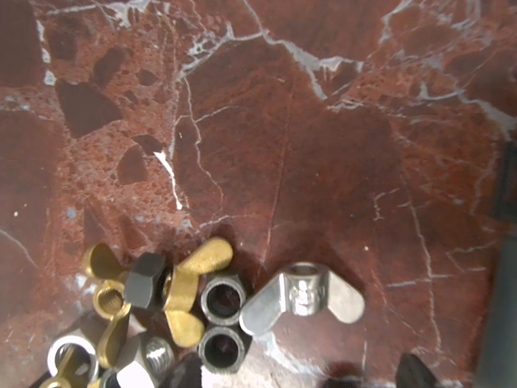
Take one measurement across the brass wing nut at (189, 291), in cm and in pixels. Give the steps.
True size ~ 4.5 cm
Endpoints: (172, 338), (210, 238)
Size in the image = sqrt((210 - 172)**2 + (338 - 238)**2) = 107 px
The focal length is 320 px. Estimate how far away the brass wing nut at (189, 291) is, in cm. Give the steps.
Depth = focal length * true size / size in the image = 320 * 4.5 / 107 = 13.5 cm
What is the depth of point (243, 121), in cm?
14.4
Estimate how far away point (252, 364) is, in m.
0.150
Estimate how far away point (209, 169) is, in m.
0.146
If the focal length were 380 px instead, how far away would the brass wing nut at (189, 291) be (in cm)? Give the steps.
Depth = focal length * true size / size in the image = 380 * 4.5 / 107 = 16.0 cm
